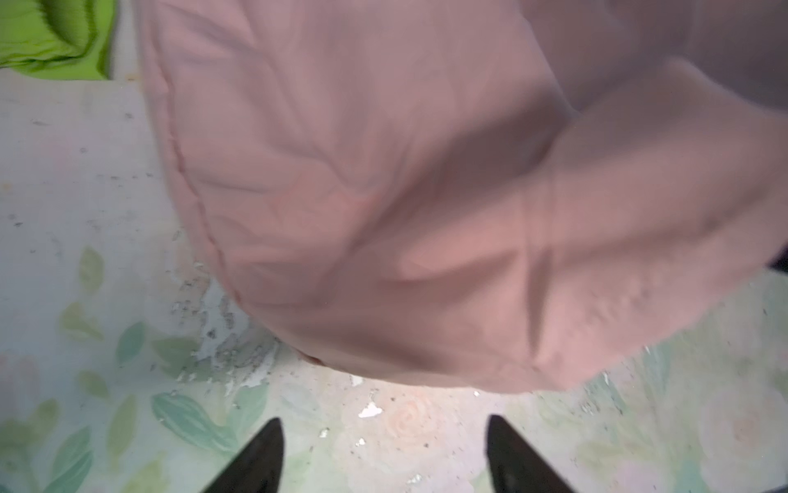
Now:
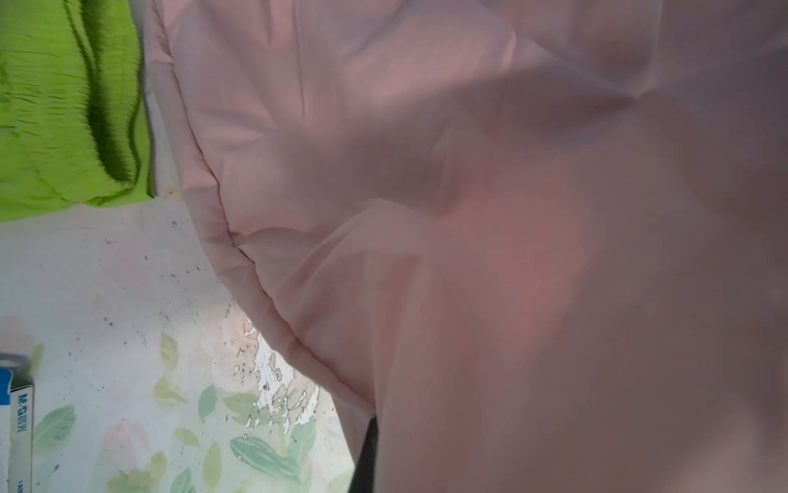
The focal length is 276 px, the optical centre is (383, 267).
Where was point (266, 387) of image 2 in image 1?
[212, 334]
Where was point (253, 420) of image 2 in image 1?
[187, 374]
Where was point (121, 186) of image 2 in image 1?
[63, 49]
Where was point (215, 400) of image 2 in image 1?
[141, 341]
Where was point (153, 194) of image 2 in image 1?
[107, 75]
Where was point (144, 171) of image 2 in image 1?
[100, 43]
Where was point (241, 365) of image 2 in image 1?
[184, 302]
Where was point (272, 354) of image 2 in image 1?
[226, 295]
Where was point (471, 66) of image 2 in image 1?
out of view
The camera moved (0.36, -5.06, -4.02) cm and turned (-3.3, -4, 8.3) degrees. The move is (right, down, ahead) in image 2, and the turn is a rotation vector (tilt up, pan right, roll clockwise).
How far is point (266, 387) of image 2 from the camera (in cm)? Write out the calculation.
Match in image 1: (212, 334)
Lens distortion: small, but non-square pixels can throw off triangulation
Depth by eye ≈ 24.4 cm
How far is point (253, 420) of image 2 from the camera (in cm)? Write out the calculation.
Match in image 1: (187, 374)
Lens distortion: small, but non-square pixels can throw off triangulation
Depth by eye ≈ 24.3 cm
